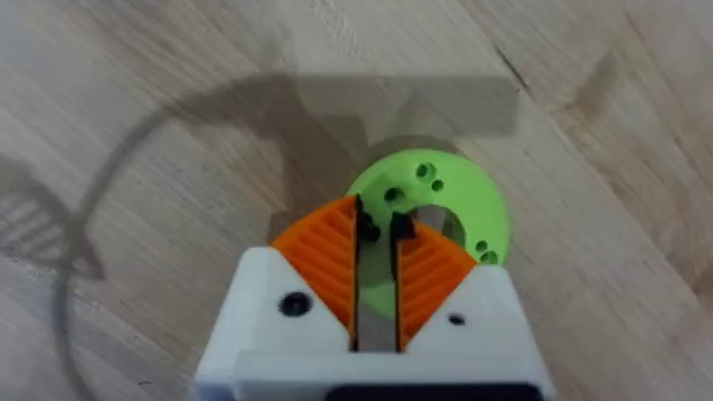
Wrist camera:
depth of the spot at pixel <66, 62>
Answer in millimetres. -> Around 190 mm.
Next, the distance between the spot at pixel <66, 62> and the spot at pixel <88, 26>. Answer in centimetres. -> The distance is about 1.8 cm.
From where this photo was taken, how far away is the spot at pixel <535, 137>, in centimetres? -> Maybe 22.7 cm.
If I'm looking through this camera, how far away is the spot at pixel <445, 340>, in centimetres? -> Maybe 12.8 cm.
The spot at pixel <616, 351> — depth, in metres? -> About 0.263 m from the camera.
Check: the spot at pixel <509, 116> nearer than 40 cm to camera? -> Yes
